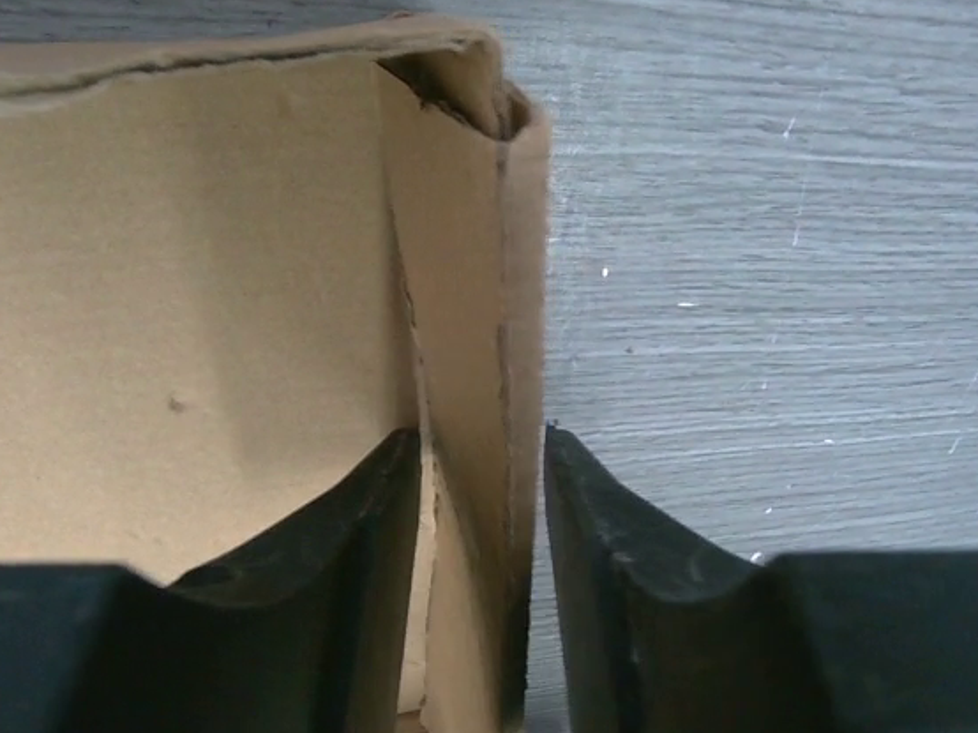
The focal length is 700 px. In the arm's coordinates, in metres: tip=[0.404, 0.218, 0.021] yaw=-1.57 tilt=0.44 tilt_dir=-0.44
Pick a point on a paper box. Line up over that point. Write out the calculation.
Paper box: at (226, 260)
Where the gripper would land: (476, 439)
Gap right in the picture ≈ -0.045 m
Gap up in the picture ≈ 0.044 m
Picture right, in the arm's axes = (cos(yaw), sin(yaw)) = (cos(-1.57), sin(-1.57)) = (0.001, -1.000)
Picture up, in the arm's axes = (-sin(yaw), cos(yaw)) = (1.000, 0.001)
Move = gap right × picture right + gap up × picture up = -0.045 × (0.001, -1.000) + 0.044 × (1.000, 0.001) = (0.044, 0.045) m
New position = tip + move = (0.404, 0.218) + (0.044, 0.045) = (0.448, 0.263) m
Length of the move = √(0.044² + 0.045²) = 0.063 m
Lined up already (within 0.02 m)? 0.063 ≥ 0.02, so no
